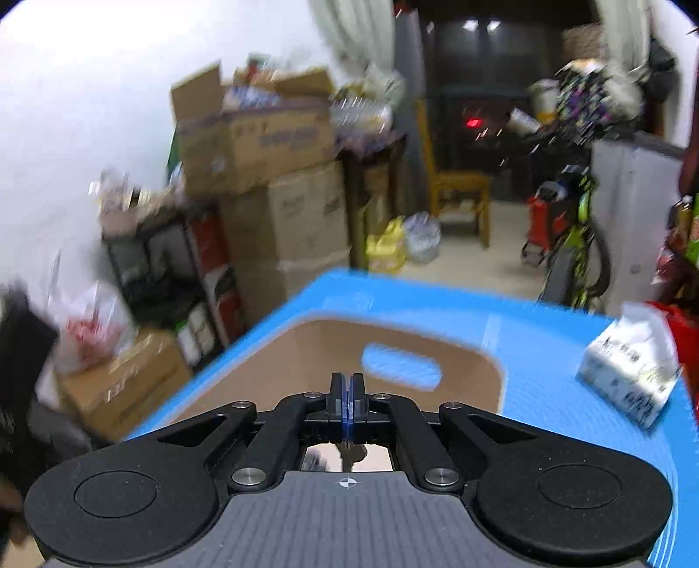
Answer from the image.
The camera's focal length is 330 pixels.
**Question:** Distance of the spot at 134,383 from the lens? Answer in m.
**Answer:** 0.80 metres

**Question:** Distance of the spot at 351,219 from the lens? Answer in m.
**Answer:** 1.31 metres

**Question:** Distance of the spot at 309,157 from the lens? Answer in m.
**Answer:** 0.99 metres

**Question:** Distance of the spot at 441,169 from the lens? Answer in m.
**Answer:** 2.75 metres

